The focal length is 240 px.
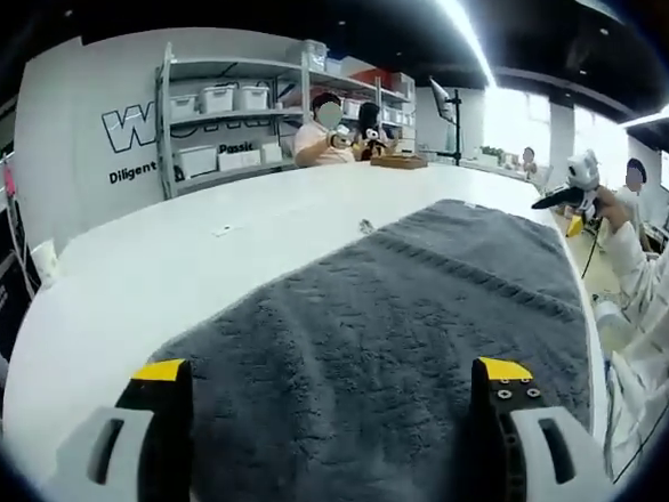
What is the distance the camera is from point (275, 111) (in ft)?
6.987

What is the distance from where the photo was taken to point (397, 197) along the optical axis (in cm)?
60.6

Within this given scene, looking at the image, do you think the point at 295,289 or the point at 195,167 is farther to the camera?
the point at 195,167

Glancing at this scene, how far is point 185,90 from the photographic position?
1741 millimetres

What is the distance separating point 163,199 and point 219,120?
1006 millimetres

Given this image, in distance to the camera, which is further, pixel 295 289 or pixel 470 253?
pixel 470 253

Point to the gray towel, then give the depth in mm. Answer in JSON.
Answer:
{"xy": [418, 326], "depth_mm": 185}

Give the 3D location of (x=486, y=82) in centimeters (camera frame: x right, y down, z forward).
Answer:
(347.7, -385.7, 362.3)

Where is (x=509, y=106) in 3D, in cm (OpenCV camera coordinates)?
(400.5, -332.6, 363.4)

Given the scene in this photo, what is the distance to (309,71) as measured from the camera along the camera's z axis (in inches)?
87.49

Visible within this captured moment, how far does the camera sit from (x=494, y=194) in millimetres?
740

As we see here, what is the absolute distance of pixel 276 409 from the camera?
120mm

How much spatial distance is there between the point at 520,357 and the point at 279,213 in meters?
0.471

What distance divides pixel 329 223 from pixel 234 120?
2.645 metres

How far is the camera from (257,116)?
238.8cm

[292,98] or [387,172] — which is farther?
[292,98]

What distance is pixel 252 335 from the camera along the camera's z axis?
0.176m

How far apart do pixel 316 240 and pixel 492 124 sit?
236.74 inches
